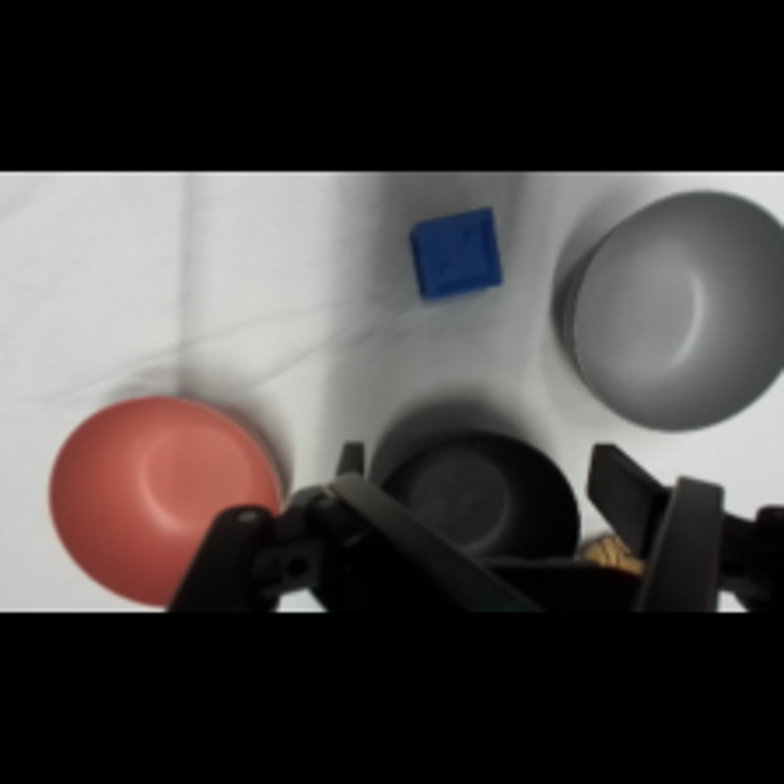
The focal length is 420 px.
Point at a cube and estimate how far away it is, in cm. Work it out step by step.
Position in the image: (456, 253)
Edge pixels: (448, 215), (463, 290)
Span in the image = sqrt((463 - 448)^2 + (290 - 215)^2) = 76 px
Real span: about 5.5 cm
Depth = focal length * real span / span in the image = 420 * 5.5 / 76 = 30.4 cm
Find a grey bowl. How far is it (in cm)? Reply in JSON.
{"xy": [680, 309], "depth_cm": 37.1}
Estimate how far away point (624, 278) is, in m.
0.364
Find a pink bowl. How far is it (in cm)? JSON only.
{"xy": [162, 495], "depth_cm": 38.2}
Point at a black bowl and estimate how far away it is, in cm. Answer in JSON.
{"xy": [474, 491], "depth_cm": 39.5}
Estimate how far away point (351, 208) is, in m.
0.346
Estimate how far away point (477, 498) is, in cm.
39.6
